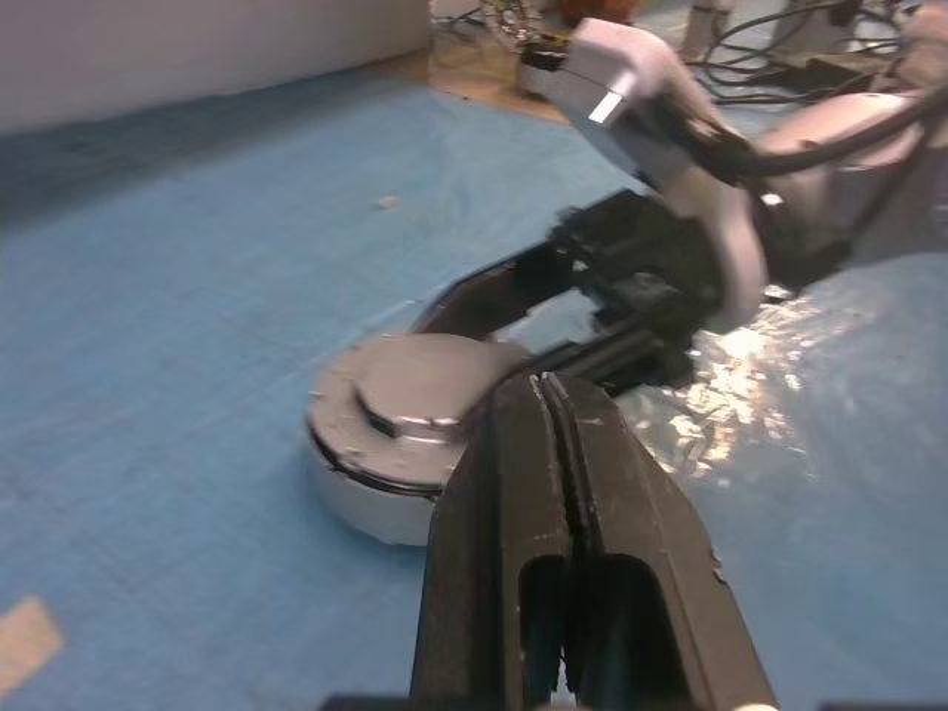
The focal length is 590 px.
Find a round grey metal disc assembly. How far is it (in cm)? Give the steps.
Location: (396, 399)
Opposite edges: (341, 515), (441, 334)
Size in the image = sqrt((441 - 341)**2 + (515 - 334)**2) = 207 px
Physical size ~ 7.5 cm
Depth = focal length * physical size / size in the image = 590 * 7.5 / 207 = 21.4 cm
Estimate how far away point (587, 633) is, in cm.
6.7
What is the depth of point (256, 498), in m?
0.217
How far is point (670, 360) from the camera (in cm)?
18.3
